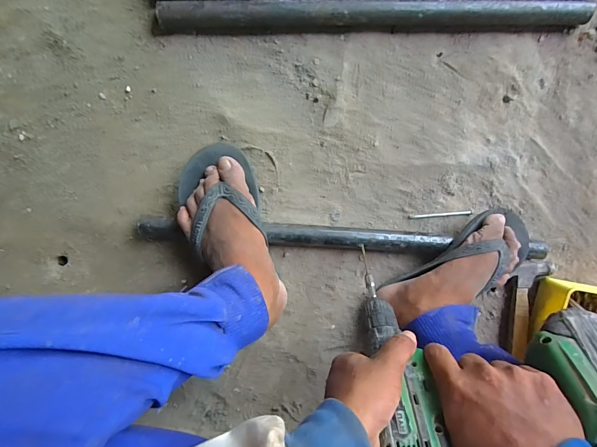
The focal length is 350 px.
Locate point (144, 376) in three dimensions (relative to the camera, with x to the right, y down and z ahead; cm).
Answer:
(-11.5, 11.5, 26.6)

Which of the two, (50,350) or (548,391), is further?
(548,391)

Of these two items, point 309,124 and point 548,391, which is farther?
point 309,124

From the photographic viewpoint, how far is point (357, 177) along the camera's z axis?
0.525 metres

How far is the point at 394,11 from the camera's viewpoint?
483 millimetres

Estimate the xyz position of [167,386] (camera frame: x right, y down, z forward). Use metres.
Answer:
(-0.107, 0.134, 0.288)

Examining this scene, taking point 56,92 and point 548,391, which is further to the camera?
point 56,92

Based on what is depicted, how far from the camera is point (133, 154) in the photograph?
50.7 cm

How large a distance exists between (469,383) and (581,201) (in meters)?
0.431

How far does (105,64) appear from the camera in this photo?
1.640 feet

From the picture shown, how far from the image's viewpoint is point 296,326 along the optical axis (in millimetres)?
541

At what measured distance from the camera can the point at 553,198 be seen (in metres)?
0.543

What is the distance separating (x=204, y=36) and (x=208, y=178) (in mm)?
208

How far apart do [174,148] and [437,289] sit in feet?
1.348

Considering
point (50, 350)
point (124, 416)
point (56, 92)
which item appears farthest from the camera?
point (56, 92)

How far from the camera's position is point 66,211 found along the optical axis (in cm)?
51.2

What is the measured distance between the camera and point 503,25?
19.93 inches

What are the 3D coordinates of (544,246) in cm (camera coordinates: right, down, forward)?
(37.1, 3.5, 51.8)

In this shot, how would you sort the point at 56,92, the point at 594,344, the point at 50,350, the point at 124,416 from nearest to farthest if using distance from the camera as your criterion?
1. the point at 50,350
2. the point at 124,416
3. the point at 594,344
4. the point at 56,92

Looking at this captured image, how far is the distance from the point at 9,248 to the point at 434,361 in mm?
578

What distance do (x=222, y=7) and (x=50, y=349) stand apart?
441mm

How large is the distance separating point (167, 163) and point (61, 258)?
0.207m

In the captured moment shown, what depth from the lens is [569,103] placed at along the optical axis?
533 millimetres
